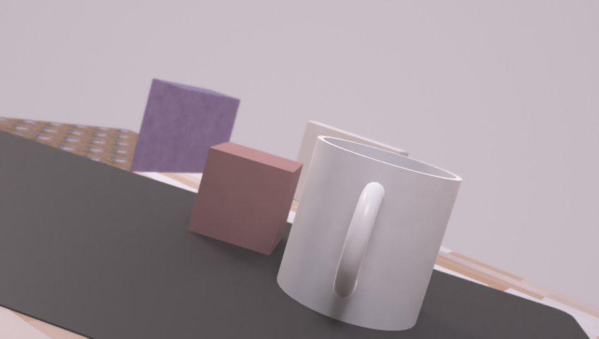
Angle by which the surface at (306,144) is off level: 90 deg
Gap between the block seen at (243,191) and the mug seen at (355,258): 2.2 cm
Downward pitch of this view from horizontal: 8 deg
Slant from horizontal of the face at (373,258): 90 deg
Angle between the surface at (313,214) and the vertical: 0 deg
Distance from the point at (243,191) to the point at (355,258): 13.5 cm
